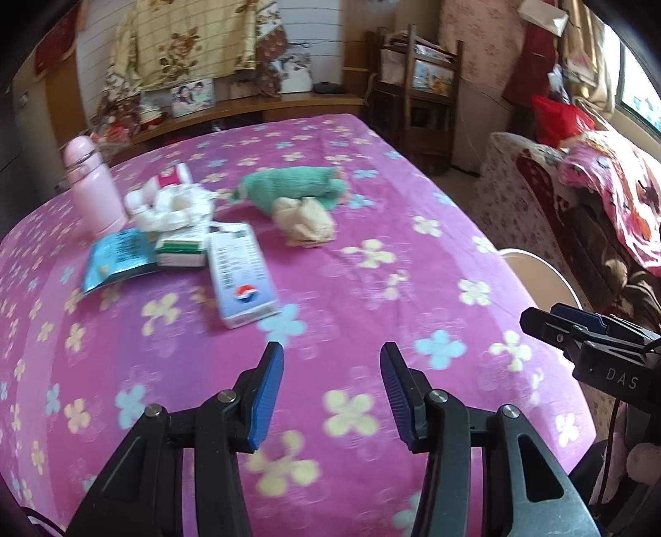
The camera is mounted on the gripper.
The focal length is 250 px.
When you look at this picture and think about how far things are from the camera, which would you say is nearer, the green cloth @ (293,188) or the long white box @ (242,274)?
the long white box

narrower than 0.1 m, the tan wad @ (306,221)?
yes

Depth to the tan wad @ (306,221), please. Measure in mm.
232 mm

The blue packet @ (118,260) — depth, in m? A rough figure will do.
0.19 m

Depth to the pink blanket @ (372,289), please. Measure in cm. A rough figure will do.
23 cm

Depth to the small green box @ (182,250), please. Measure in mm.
208 mm

